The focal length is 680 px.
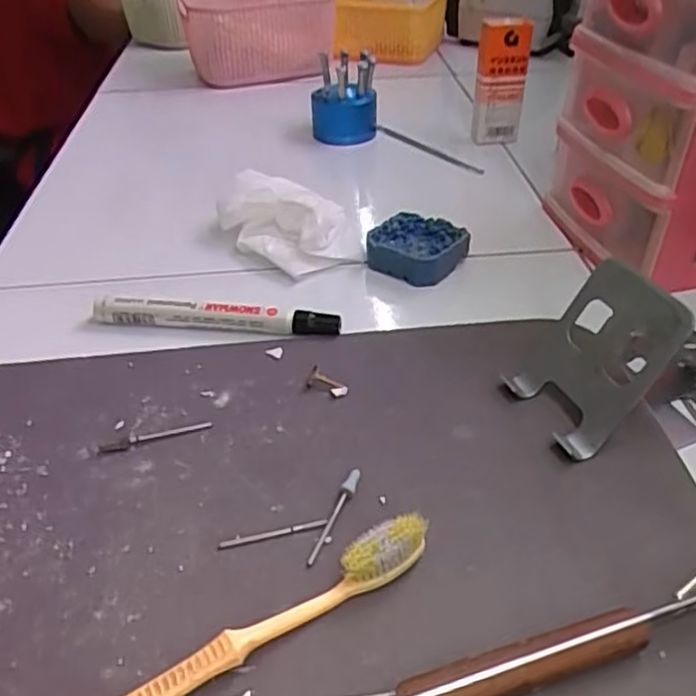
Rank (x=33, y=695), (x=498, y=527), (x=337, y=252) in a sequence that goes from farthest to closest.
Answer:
(x=337, y=252) → (x=498, y=527) → (x=33, y=695)

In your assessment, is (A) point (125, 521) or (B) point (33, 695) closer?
(B) point (33, 695)

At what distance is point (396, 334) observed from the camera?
389 millimetres

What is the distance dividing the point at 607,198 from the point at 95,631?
366 mm

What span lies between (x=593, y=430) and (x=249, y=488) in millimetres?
157

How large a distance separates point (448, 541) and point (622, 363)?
0.377ft

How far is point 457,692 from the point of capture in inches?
8.39

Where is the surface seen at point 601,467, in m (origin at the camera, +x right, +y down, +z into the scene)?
(0.113, 0.053, 0.303)

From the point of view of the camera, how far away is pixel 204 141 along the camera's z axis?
2.814 feet

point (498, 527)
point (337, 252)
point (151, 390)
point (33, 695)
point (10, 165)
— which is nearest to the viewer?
point (33, 695)

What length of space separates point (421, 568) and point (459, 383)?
0.364 ft

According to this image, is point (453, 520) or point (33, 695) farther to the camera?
point (453, 520)

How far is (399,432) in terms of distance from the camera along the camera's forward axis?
1.051ft

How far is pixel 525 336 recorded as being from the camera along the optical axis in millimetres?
370

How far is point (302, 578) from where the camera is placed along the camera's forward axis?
26.0 centimetres

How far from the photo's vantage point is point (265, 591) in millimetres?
258

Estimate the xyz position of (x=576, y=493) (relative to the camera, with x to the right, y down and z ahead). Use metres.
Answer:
(0.099, 0.063, 0.294)

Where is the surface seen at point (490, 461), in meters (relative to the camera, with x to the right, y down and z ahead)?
(0.064, 0.051, 0.307)

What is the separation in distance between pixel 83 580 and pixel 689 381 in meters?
0.295

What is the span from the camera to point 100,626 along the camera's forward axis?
249mm

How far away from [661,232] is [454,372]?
14.7cm

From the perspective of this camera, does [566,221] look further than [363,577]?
Yes

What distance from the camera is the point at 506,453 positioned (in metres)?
0.310
